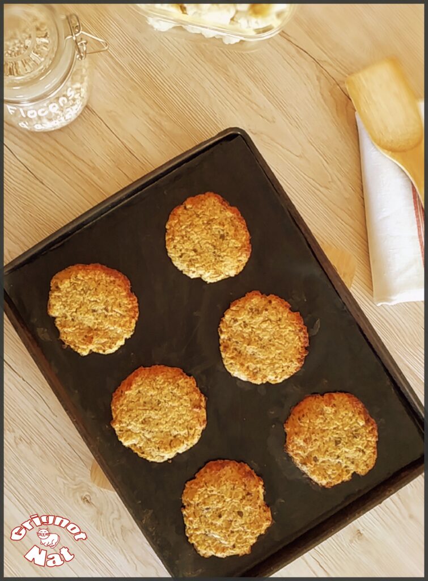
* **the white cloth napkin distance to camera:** 815 mm
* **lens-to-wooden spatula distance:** 810 mm
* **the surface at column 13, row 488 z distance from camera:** 814 mm
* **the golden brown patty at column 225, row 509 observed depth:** 782 mm
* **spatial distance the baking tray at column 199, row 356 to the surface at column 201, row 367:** 11 mm
